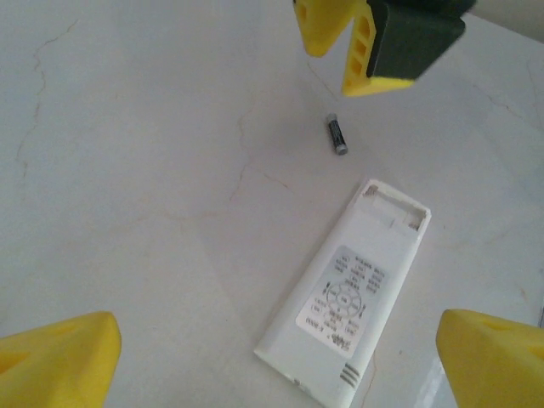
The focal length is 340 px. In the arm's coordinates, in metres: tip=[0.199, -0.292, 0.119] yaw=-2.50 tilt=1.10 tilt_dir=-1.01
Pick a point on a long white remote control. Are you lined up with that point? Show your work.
Long white remote control: pixel (320, 342)
Where the gripper would land, going straight down: (250, 387)
Offset right in the image ~ 0.036 m
Offset up in the image ~ 0.019 m
Image right, in the arm's axes = (cos(yaw), sin(yaw)) = (cos(-2.50), sin(-2.50)) = (-0.801, -0.598)
Image up, in the arm's axes = (-sin(yaw), cos(yaw)) = (0.598, -0.801)
Move = offset right * image right + offset up * image up = 0.036 * (-0.801, -0.598) + 0.019 * (0.598, -0.801) = (-0.017, -0.037) m
New position = tip + move = (0.199, -0.292) + (-0.017, -0.037) = (0.182, -0.329) m
Length of the move = sqrt((-0.017)**2 + (-0.037)**2) = 0.041 m
Lined up (within 0.02 m)? 0.041 >= 0.02, so no
